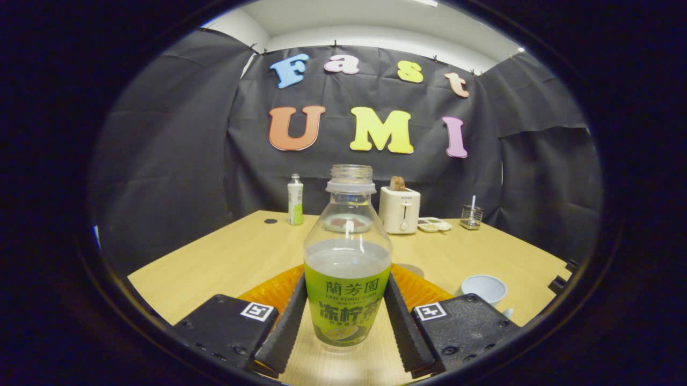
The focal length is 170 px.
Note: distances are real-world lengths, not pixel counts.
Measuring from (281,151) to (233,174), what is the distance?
0.971ft

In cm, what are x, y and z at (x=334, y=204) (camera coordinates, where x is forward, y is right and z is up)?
(10.1, -0.8, -0.6)

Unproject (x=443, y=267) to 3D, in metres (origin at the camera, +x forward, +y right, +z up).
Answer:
(0.325, 0.220, -0.191)

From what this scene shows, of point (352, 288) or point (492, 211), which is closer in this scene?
point (352, 288)

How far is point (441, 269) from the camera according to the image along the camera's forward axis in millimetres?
319

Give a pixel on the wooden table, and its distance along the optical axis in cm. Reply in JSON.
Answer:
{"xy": [225, 257], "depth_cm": 30.4}

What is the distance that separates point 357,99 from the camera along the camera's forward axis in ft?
2.719

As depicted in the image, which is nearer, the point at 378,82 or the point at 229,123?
the point at 229,123

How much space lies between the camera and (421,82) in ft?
2.711

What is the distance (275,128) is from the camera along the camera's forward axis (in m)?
0.798

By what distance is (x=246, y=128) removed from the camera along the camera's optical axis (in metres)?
0.747

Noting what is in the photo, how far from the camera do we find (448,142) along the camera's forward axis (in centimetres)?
85.5

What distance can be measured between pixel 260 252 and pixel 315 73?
1119 mm

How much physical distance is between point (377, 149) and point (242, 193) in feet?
2.474

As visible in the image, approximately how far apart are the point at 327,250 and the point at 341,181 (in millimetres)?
45

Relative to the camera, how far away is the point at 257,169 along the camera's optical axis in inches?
30.77

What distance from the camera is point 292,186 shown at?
60.2 cm

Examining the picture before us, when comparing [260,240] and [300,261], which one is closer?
[300,261]
